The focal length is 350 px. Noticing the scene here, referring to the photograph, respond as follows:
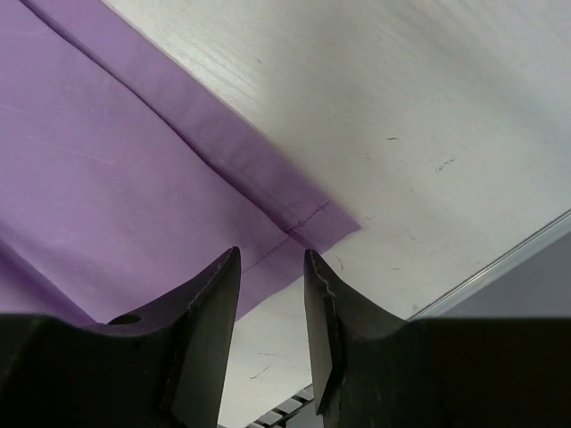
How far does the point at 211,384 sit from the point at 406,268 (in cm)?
10.8

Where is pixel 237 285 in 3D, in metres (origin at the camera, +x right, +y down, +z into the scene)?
(-0.020, 0.028, 0.146)

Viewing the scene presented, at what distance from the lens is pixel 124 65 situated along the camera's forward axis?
127 mm

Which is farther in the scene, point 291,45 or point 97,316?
point 97,316

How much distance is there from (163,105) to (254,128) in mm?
36

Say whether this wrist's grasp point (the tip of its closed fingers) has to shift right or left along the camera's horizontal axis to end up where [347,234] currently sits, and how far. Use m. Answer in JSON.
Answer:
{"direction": "right", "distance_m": 0.034}

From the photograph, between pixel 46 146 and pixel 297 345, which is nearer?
pixel 46 146

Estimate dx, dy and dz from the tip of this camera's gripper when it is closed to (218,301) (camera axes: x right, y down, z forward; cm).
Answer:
(-1.3, 0.7, -4.8)

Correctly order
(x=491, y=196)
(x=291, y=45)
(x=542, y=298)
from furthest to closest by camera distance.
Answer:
(x=542, y=298), (x=491, y=196), (x=291, y=45)

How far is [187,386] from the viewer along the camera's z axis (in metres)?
0.071

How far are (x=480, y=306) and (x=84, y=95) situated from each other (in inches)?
8.04

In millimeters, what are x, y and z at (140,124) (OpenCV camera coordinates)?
(-58, -38, 138)

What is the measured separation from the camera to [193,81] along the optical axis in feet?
0.417

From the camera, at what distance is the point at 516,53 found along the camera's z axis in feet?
0.361

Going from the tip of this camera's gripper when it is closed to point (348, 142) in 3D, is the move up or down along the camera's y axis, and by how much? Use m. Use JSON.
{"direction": "up", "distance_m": 0.046}

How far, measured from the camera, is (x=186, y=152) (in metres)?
0.143

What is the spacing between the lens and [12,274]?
0.642ft

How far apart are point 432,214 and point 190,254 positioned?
116mm

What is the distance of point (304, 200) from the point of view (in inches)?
5.91

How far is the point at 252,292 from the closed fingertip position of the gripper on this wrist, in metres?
0.045

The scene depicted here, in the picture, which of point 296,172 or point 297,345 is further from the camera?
point 297,345

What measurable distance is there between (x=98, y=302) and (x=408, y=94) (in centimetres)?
20.3

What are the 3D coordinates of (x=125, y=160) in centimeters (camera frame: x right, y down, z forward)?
(-6.9, -2.5, 14.9)

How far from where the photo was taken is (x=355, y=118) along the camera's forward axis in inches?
5.04

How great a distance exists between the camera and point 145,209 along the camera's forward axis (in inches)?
6.43

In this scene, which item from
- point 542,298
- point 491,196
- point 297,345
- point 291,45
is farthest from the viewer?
point 297,345

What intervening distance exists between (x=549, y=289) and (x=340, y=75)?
0.141m
